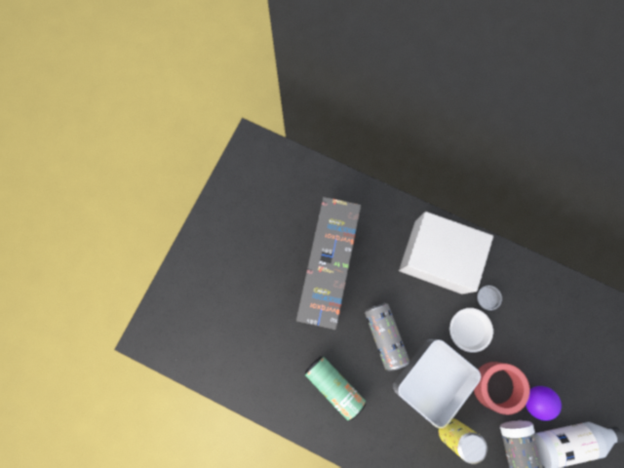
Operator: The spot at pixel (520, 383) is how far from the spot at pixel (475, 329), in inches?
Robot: about 5.4 in
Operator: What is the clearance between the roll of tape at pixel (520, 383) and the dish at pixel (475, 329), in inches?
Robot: about 1.3 in
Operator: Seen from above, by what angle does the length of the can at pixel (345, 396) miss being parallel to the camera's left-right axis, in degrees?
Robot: about 46°
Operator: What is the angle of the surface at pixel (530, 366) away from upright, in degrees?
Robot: about 90°
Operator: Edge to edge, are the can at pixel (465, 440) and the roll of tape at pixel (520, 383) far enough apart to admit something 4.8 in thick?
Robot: no
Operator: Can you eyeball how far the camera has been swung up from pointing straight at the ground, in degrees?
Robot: about 11°
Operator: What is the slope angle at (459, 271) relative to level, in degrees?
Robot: about 0°
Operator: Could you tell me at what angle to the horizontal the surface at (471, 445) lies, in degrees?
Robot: about 0°
